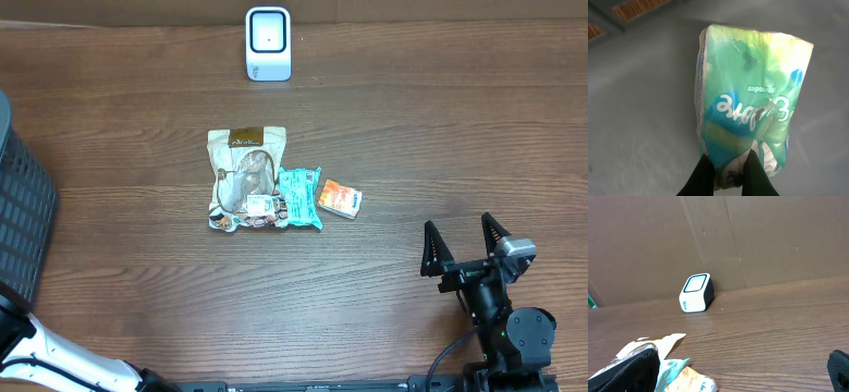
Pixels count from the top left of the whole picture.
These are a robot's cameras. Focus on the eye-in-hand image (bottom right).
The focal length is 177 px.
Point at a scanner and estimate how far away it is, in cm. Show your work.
Pixel: (696, 293)
Edge pixels: (679, 295), (714, 291)
Span in the image = sqrt((714 - 679)^2 + (295 - 291)^2) = 35 px
Actual span ≈ 11.7 cm
Distance from the camera = focal length * actual span / span in the image = 177 * 11.7 / 35 = 59.2 cm
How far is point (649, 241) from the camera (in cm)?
66.8
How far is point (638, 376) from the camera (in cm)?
7.8
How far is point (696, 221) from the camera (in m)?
0.595
